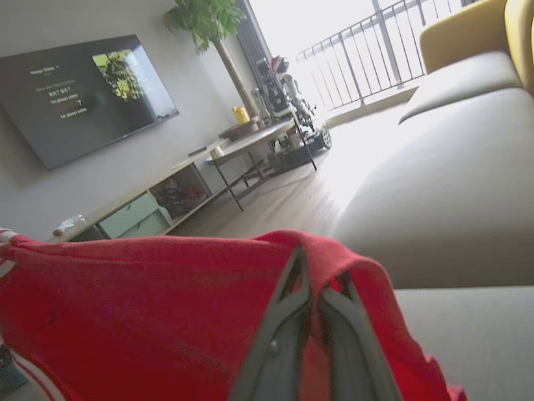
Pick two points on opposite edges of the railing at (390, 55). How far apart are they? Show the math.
True size ≈ 78.7 cm
Endpoints: (370, 16), (404, 82)
Size in the image = sqrt((404 - 370)^2 + (82 - 16)^2) = 74 px
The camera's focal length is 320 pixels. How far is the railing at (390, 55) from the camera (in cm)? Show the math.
Depth = focal length * true size / size in the image = 320 * 78.7 / 74 = 340.3 cm
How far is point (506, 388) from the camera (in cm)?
32.2
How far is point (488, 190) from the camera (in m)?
0.696
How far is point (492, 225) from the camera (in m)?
0.604
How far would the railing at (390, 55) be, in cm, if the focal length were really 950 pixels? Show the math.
Depth = focal length * true size / size in the image = 950 * 78.7 / 74 = 1010.3 cm
